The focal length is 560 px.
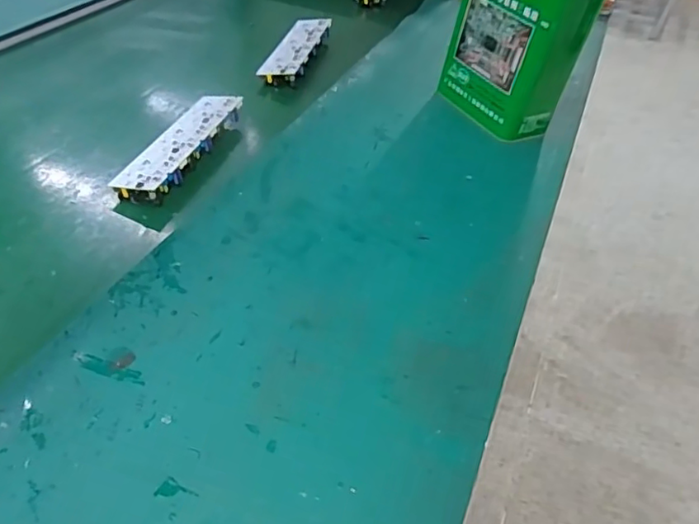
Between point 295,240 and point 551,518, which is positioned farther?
point 551,518

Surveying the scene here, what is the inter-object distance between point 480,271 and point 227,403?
30.8cm

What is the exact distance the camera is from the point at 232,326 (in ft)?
1.621

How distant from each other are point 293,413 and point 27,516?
20.0 cm

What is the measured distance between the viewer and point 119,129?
29.92 inches

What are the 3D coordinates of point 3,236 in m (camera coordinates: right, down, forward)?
(-0.359, -0.026, 0.553)

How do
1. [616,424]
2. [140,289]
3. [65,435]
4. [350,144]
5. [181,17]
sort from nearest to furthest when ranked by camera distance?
[65,435] < [140,289] < [350,144] < [181,17] < [616,424]

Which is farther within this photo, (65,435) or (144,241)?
(144,241)

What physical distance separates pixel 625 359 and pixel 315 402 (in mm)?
1437

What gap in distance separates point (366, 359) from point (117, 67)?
26.99 inches

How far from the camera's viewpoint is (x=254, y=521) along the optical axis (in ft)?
1.215

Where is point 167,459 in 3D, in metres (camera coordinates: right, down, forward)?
(-0.135, 0.146, 0.392)

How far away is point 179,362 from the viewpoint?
456mm

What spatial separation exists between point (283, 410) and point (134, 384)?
12.2cm

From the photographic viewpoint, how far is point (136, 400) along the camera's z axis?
0.421 m

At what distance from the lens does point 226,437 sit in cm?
41.3

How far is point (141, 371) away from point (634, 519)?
3.912ft

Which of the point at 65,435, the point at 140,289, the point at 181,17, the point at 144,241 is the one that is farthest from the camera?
the point at 181,17

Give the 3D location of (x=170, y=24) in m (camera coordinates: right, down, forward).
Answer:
(-0.340, -0.444, 1.068)

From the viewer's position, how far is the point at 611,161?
2.471 meters

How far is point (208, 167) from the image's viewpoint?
69.7cm

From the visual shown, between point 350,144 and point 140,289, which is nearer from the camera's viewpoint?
point 140,289

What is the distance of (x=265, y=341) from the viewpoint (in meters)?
0.488
